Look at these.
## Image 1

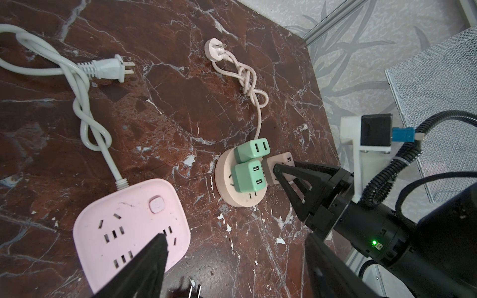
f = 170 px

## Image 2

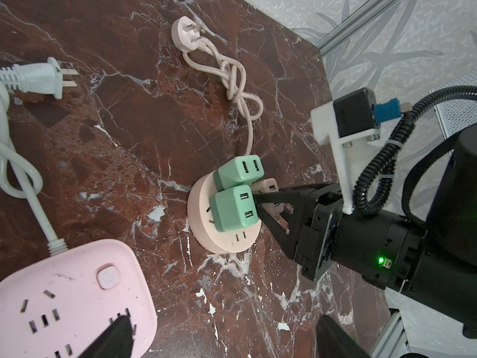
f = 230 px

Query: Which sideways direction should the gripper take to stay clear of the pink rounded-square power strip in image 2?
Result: right
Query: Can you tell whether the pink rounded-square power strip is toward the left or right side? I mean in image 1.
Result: left
